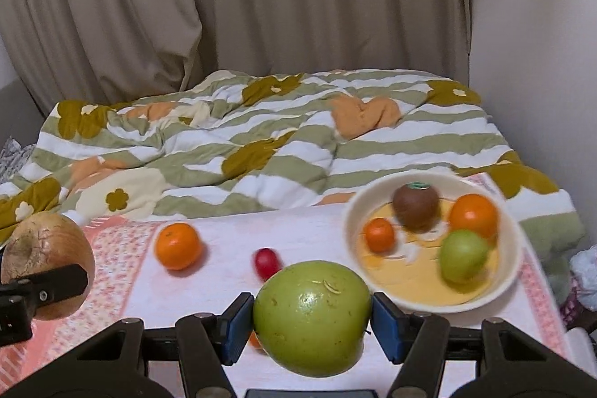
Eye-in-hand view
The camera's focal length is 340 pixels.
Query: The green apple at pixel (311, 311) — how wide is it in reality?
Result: 4.3 centimeters, roughly.
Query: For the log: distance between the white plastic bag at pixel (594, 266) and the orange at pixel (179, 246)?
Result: I get 83.5 centimeters.
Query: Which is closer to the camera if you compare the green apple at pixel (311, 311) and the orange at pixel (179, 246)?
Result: Looks like the green apple.
